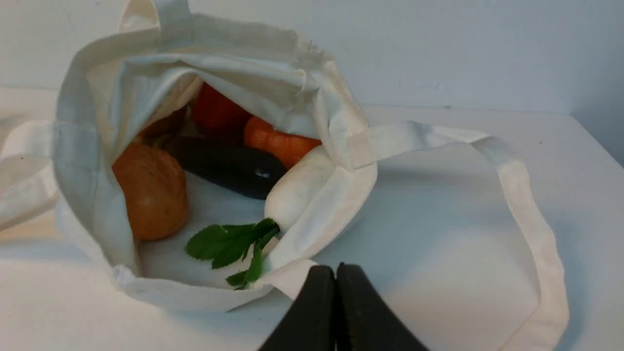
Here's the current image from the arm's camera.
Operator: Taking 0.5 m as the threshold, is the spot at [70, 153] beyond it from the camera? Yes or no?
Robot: No
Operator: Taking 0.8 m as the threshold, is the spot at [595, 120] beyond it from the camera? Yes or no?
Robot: No
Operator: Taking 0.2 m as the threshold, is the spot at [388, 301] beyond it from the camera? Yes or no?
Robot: Yes
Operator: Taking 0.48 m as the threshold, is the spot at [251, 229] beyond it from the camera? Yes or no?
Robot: No
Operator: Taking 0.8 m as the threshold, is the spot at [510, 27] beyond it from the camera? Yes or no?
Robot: No
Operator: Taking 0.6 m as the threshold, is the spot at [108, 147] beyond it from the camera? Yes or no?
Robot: No
